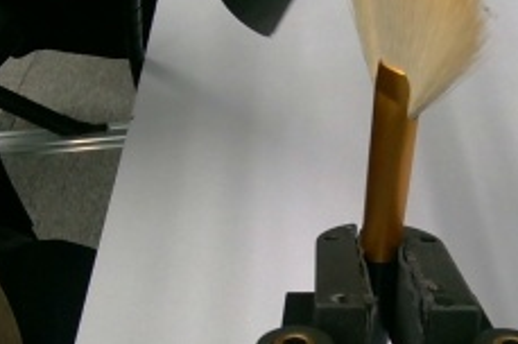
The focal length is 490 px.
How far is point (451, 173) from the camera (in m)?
0.262
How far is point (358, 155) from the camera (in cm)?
27.6
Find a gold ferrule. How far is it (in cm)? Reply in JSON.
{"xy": [394, 125], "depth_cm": 8.2}
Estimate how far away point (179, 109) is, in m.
0.311
